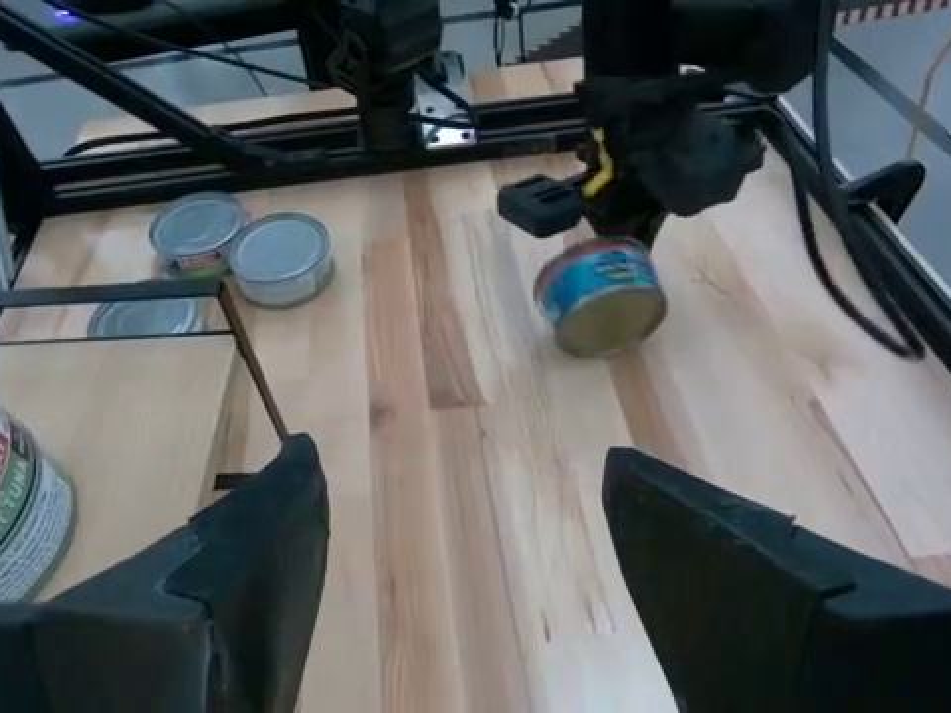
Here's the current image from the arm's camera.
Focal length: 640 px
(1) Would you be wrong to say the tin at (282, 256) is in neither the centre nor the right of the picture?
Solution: No.
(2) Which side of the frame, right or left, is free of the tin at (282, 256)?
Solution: Right.
